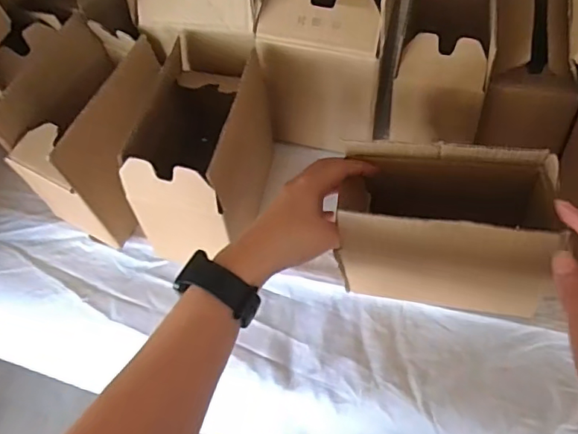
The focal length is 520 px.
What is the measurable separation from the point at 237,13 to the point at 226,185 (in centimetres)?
19.9

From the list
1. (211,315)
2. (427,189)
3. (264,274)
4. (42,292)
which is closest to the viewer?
(211,315)

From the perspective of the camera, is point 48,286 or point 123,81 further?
point 48,286

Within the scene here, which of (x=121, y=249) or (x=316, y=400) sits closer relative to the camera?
(x=316, y=400)

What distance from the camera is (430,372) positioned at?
48.6 centimetres

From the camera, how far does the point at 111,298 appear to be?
573 mm

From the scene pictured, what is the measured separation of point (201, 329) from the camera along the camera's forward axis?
344mm

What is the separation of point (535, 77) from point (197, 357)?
442 mm

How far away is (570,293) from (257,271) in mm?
213

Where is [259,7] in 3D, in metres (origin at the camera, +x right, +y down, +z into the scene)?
(-0.028, -0.206, 0.499)

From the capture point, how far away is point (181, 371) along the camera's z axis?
1.102 ft

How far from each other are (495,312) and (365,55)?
0.283 m

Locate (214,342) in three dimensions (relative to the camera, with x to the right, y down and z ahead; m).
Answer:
(-0.047, 0.082, 0.349)

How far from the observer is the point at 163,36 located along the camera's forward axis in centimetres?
56.6

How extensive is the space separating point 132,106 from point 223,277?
25.4cm

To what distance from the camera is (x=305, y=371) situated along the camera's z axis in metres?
0.507

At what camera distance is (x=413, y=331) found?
1.670ft

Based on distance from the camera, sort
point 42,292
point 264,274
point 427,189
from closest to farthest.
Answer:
1. point 264,274
2. point 427,189
3. point 42,292

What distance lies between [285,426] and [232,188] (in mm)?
245

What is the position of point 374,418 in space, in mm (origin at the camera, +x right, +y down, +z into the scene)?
(80, 185, 480)

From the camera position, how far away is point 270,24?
518 mm

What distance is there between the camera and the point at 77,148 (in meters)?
0.494
